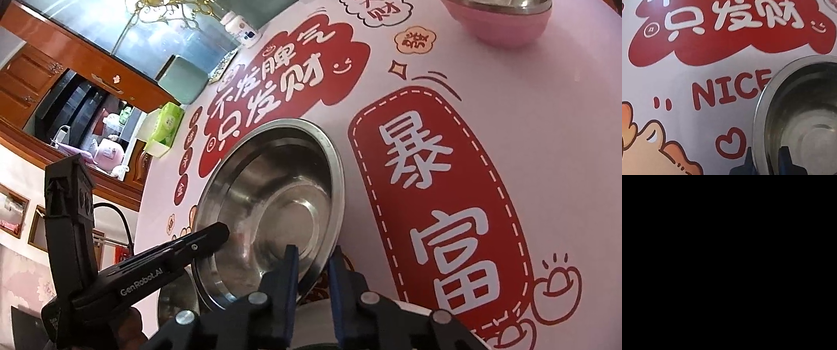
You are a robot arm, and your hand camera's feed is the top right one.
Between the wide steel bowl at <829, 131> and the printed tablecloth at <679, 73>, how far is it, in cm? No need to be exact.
17 cm.
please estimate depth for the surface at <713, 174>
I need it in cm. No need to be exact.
15 cm.
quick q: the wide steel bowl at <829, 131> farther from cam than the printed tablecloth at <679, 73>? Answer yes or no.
No.
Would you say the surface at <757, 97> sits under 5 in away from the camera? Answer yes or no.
No.
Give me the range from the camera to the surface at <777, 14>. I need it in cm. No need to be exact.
26 cm.
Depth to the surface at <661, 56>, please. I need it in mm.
211 mm.
